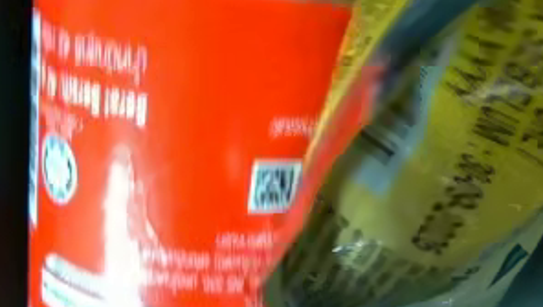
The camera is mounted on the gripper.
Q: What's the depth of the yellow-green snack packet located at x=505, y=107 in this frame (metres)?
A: The yellow-green snack packet located at x=505, y=107 sits about 0.076 m away.
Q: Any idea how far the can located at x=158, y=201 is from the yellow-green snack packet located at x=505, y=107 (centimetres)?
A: 5.0 cm or so.
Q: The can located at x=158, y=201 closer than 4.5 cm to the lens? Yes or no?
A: No.
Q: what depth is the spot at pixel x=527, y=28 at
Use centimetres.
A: I'd estimate 7.2 cm.
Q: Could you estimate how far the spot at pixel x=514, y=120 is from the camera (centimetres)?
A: 7.7 cm, roughly.
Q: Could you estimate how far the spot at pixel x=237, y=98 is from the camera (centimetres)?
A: It's about 8.4 cm away.
